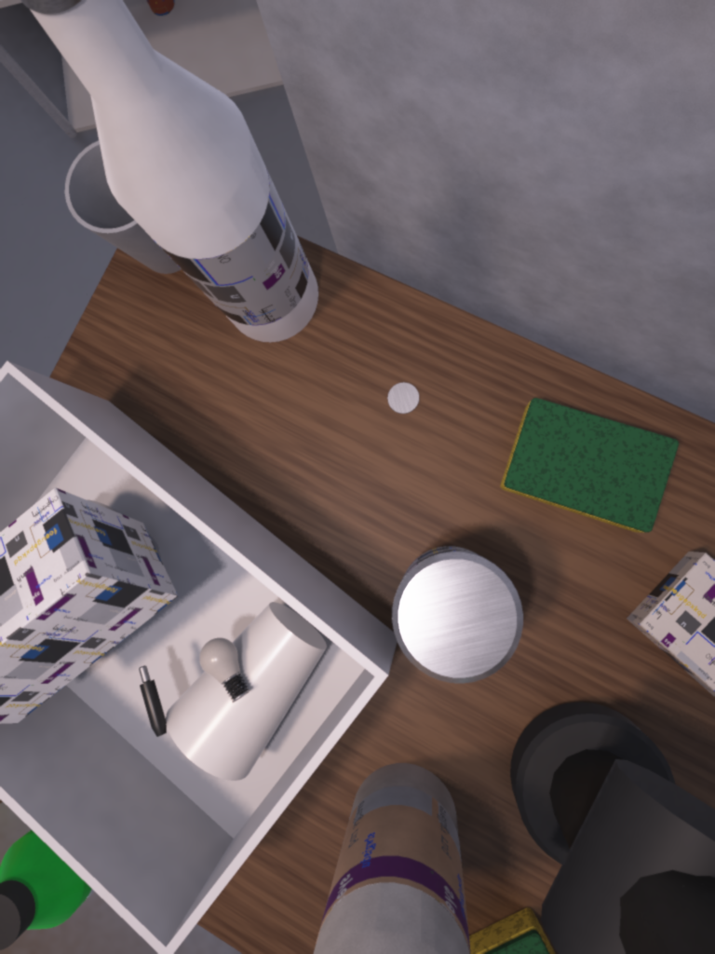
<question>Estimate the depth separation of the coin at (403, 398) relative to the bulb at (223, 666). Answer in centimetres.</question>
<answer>8.3 centimeters</answer>
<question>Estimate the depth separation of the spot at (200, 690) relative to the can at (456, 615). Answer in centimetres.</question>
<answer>6.2 centimeters</answer>
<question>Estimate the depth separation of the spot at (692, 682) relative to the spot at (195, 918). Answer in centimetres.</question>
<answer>9.2 centimeters</answer>
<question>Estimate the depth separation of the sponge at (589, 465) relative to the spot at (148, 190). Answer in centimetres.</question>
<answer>13.9 centimeters</answer>
